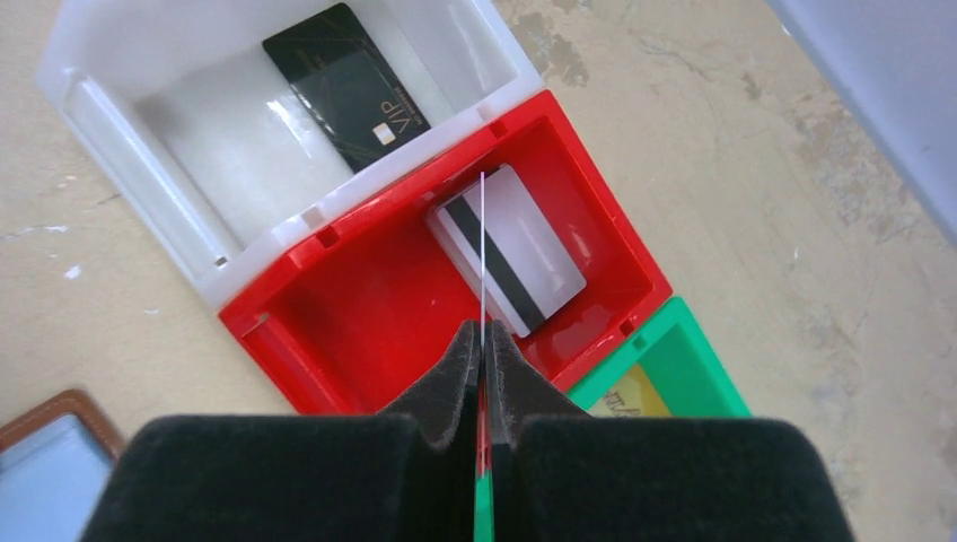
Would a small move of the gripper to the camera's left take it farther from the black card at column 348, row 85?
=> no
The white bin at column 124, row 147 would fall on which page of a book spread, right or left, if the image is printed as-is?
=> left
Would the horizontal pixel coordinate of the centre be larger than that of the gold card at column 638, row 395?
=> no
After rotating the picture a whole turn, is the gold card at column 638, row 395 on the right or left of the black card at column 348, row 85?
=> right
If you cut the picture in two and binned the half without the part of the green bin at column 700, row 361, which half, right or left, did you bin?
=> left
